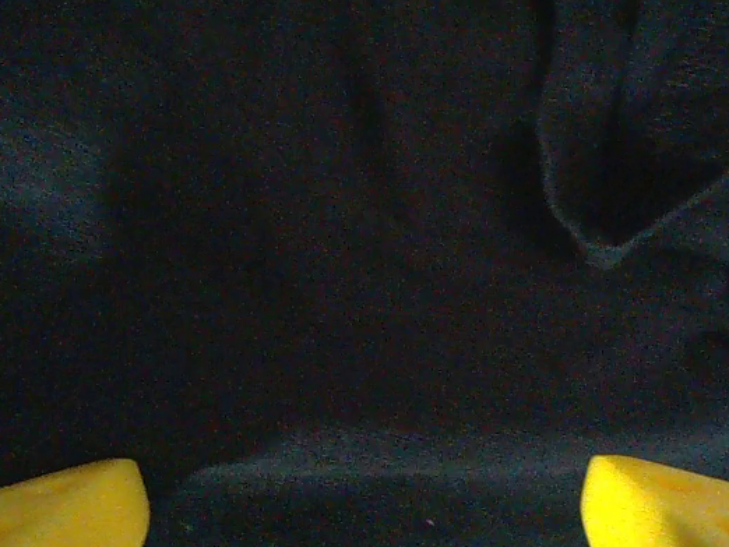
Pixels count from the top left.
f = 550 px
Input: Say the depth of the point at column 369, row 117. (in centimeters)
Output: 11.9
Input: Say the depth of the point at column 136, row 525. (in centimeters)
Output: 9.1
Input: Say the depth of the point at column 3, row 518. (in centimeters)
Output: 7.0
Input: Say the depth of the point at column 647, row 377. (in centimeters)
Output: 15.1
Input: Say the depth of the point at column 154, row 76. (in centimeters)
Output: 10.3
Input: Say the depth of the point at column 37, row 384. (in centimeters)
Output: 9.4
